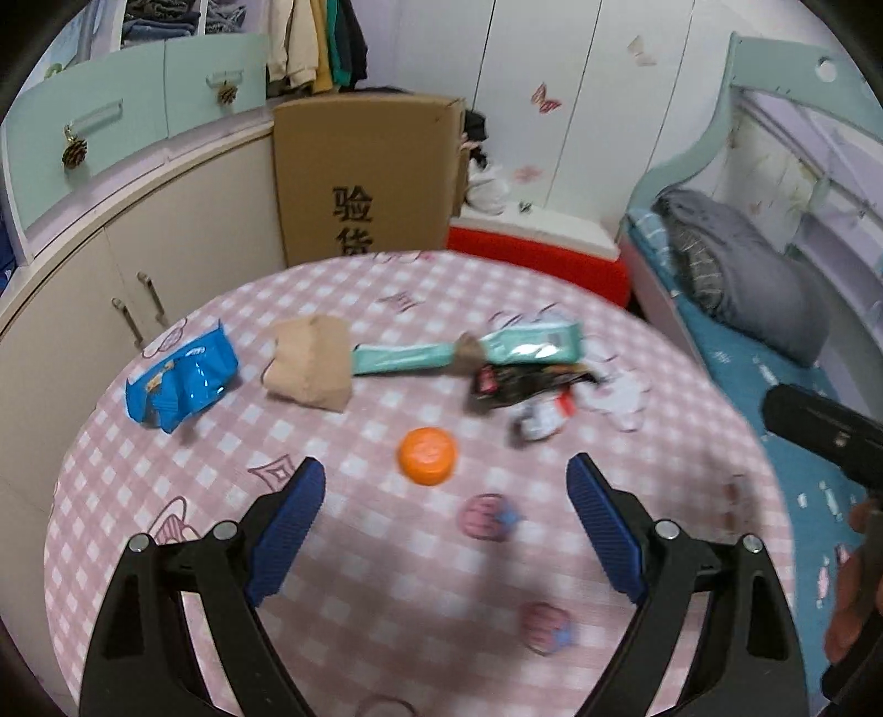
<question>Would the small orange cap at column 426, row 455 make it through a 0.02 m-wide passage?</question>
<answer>no</answer>
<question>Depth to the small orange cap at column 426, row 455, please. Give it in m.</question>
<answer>About 0.166 m.</answer>
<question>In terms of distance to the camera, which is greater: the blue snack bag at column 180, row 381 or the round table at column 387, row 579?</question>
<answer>The blue snack bag is more distant.</answer>
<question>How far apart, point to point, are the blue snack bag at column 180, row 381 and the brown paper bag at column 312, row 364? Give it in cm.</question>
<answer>About 8.5 cm, straight-line.</answer>
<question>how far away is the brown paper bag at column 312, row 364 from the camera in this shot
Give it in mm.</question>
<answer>Roughly 184 mm.</answer>
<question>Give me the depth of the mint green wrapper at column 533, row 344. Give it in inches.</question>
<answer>Roughly 8.2 in.</answer>
